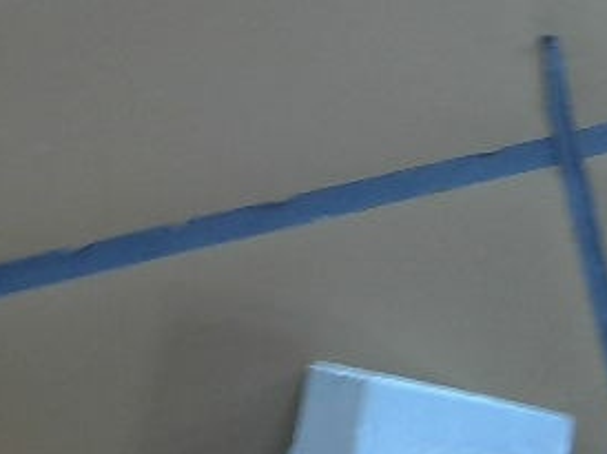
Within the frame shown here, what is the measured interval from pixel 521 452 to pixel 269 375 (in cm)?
8.3

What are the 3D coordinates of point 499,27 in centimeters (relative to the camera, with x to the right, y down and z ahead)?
(6.6, -6.7, 34.7)

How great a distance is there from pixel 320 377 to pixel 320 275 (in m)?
0.034

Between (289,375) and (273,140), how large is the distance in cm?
7.4

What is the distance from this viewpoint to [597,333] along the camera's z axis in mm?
350

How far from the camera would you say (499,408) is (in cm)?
27.7

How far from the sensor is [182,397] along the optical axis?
31.7 centimetres

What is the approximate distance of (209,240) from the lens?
1.055ft

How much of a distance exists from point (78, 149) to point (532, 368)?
6.42 inches

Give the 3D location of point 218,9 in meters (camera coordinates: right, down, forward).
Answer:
(-0.027, -0.069, 0.325)

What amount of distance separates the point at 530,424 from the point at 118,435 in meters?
0.121

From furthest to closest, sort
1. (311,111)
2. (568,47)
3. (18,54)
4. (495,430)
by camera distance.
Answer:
(568,47), (311,111), (18,54), (495,430)

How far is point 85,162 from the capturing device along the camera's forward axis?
12.35 inches

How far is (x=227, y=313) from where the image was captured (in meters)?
0.322

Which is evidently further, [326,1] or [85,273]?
[326,1]

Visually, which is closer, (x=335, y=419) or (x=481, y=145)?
(x=335, y=419)

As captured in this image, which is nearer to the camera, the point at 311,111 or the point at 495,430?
the point at 495,430

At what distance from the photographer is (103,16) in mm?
317

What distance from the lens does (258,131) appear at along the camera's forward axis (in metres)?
0.327

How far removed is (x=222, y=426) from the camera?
1.050ft

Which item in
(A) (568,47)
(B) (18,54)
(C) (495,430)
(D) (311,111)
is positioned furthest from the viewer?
(A) (568,47)

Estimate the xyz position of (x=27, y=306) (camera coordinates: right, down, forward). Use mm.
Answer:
(-83, 24, 308)

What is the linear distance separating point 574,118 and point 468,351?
0.284 feet
